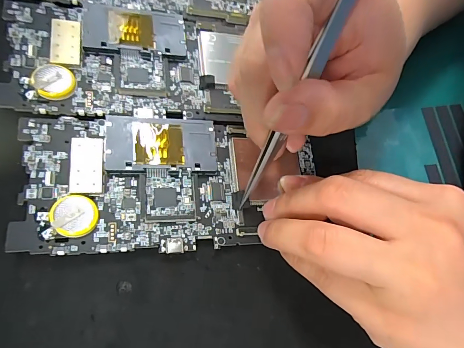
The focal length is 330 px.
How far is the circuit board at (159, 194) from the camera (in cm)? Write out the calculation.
Edge pixels: (26, 173), (315, 173)
True size ≈ 15.6 cm
Size in the image = 315 - 26 = 289 px
Distance from the camera = focal length · true size / size in the image = 330 · 15.6 / 289 = 17.8 cm
